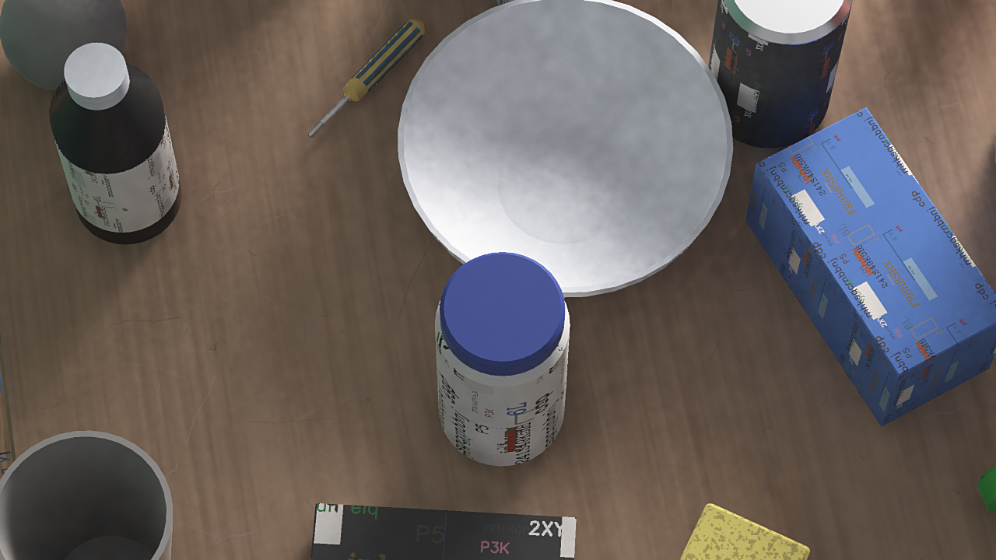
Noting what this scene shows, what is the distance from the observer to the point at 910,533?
1.437m

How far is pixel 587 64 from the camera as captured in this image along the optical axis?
152.3 cm

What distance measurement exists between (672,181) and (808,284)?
0.311ft

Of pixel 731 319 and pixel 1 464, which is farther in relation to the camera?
pixel 1 464

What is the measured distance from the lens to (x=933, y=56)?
1548 millimetres

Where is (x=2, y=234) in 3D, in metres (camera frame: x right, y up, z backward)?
(-0.258, 0.024, -1.504)

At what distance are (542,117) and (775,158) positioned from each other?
143 millimetres

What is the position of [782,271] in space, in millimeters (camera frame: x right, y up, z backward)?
(147, 4, -1490)

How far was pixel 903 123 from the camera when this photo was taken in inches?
60.30

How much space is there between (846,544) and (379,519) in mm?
234

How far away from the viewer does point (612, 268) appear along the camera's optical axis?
4.857ft

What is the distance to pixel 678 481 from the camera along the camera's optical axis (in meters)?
1.448

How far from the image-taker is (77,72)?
4.545 feet

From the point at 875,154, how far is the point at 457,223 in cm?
21.7

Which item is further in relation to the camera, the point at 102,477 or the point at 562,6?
the point at 562,6

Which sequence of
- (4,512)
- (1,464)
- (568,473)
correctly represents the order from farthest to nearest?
1. (1,464)
2. (568,473)
3. (4,512)

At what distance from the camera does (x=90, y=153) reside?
4.629 feet
